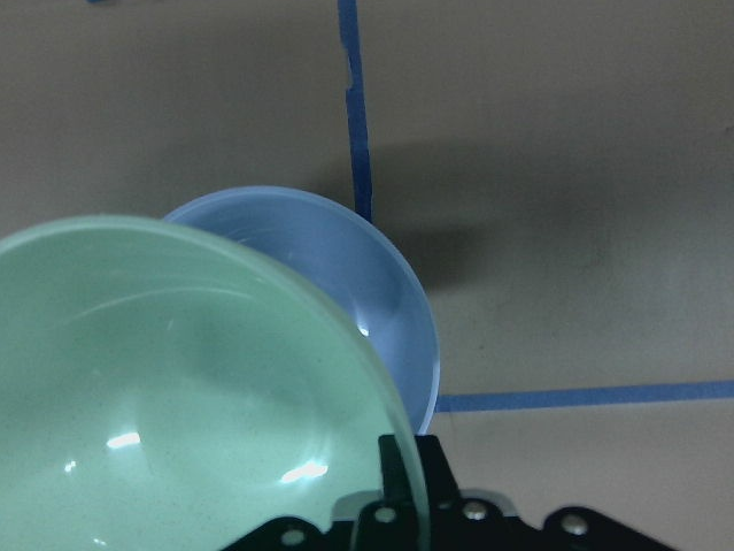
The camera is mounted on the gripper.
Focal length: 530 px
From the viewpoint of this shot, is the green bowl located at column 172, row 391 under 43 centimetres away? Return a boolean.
true
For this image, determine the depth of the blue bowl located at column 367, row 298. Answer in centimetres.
27.4 centimetres
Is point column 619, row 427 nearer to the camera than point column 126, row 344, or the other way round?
point column 126, row 344
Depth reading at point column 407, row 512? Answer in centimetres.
11.5 centimetres
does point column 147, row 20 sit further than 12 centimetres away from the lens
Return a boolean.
true
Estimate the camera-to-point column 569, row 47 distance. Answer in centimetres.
26.3 centimetres
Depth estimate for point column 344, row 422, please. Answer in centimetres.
18.0 centimetres
